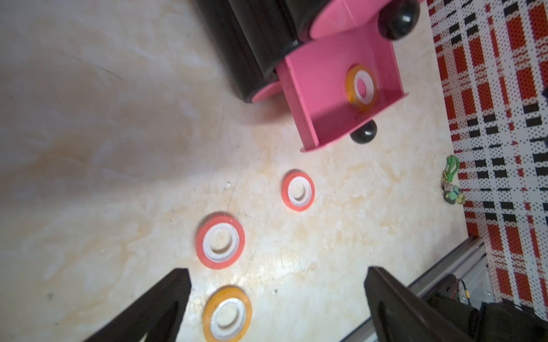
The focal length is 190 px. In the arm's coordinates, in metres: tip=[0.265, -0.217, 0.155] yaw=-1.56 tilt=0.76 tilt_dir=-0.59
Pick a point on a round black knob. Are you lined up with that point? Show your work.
Round black knob: at (362, 136)
Going straight down, the gripper lands at: (216, 232)
Gap right in the picture ≈ 0.142 m
Gap up in the picture ≈ 0.102 m
Picture right, in the arm's axes = (cos(yaw), sin(yaw)) = (cos(-1.56), sin(-1.56)) = (0.011, -1.000)
Picture up, in the arm's axes = (-sin(yaw), cos(yaw)) = (1.000, 0.011)
Move = gap right * picture right + gap up * picture up = 0.142 * (0.011, -1.000) + 0.102 * (1.000, 0.011) = (0.104, -0.141) m
Target = tip + move = (0.265, -0.217) + (0.104, -0.141) = (0.369, -0.358) m
Length of the move = sqrt(0.104^2 + (-0.141)^2) = 0.175 m
Lined up (within 0.02 m)? 0.175 >= 0.02, so no
